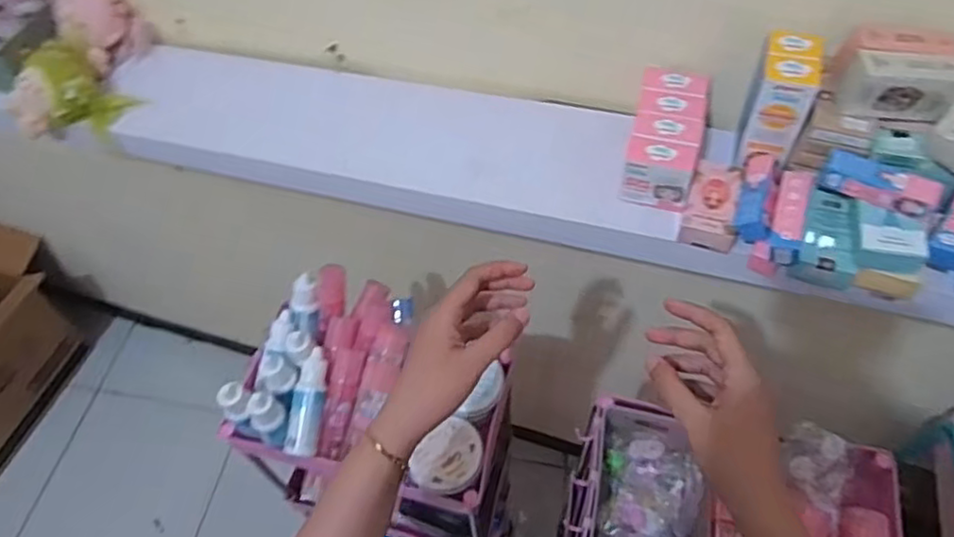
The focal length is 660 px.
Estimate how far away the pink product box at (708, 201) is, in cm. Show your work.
Endpoints: (724, 165), (703, 249)
True span ≈ 7.9 cm
Span in pixels = √((724 − 703)² + (249 − 165)²) = 87 px
Depth = focal length × true span ÷ span in pixels = 660 × 7.9 ÷ 87 = 59.9 cm
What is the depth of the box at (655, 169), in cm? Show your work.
Endpoints: (623, 164), (694, 177)
True span ≈ 6.7 cm
Span in pixels = √((694 − 623)² + (177 − 164)²) = 72 px
Depth = focal length × true span ÷ span in pixels = 660 × 6.7 ÷ 72 = 61.4 cm
